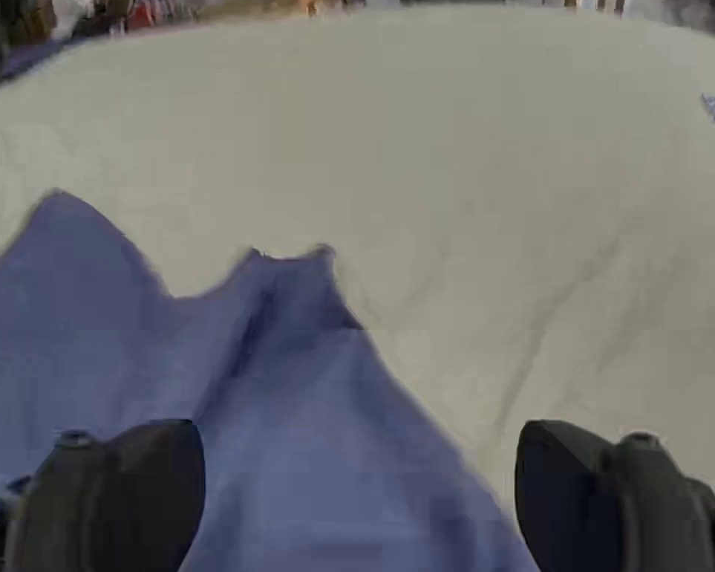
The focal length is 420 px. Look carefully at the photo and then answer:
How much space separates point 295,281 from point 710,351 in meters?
0.294

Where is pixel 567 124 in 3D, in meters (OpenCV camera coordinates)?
(0.232, -0.172, 0.403)

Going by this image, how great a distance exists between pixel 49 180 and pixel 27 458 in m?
0.384

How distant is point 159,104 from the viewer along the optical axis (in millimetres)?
545

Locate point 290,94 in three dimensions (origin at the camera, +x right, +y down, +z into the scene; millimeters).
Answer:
(-88, -248, 508)

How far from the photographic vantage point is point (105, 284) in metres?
0.314

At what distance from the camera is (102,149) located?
0.475 meters

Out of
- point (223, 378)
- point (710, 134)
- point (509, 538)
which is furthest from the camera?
point (710, 134)

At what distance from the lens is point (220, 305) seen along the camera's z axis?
0.289m

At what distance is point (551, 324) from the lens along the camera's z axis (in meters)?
0.257

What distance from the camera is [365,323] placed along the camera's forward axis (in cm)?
27.6

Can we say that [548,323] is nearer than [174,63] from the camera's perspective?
Yes

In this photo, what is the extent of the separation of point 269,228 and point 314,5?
1.493m

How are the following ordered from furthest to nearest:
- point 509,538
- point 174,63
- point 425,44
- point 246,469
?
point 174,63 > point 425,44 > point 246,469 > point 509,538

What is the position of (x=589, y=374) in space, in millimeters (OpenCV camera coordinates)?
(140, 57, 231)

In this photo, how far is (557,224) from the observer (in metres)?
0.311

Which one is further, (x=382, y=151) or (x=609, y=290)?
(x=382, y=151)

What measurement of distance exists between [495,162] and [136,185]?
37.4 centimetres

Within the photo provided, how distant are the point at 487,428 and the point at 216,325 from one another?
0.184m

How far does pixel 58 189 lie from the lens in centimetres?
42.6

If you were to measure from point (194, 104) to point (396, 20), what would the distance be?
437mm

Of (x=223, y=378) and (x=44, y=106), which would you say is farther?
(x=44, y=106)

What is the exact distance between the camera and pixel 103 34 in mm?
2917
